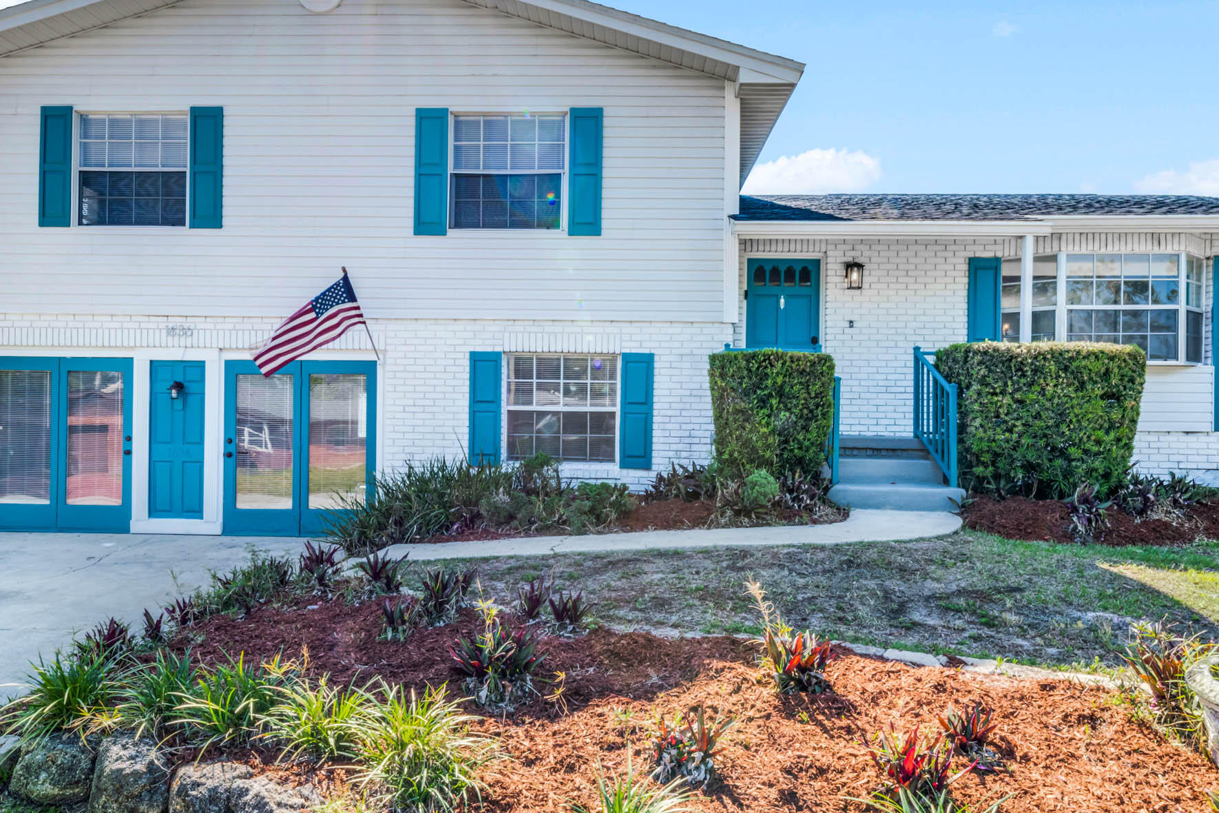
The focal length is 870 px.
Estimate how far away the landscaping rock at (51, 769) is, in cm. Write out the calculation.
Edges: (11, 772), (93, 771)
Physical size ≈ 32.1 cm
Apparent size = √((93 − 11)² + (772 − 771)²) = 82 px
Depth = focal length × physical size ÷ apparent size = 870 × 32.1 ÷ 82 = 340.6 cm
